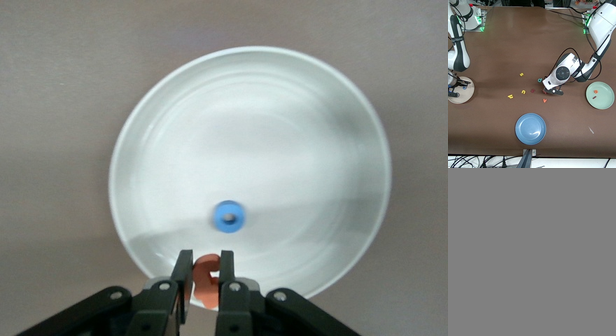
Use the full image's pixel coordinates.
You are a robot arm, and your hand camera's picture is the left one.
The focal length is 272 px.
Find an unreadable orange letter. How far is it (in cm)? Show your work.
Position in the image: (205, 283)
Edge pixels: (204, 306), (207, 254)
Span in pixels = √((207 - 204)² + (306 - 254)²) = 52 px
True span ≈ 2.8 cm
Depth = focal length × true span / span in pixels = 272 × 2.8 / 52 = 14.6 cm
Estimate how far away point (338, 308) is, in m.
0.252
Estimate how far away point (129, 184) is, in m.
0.192
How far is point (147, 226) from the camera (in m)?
0.206
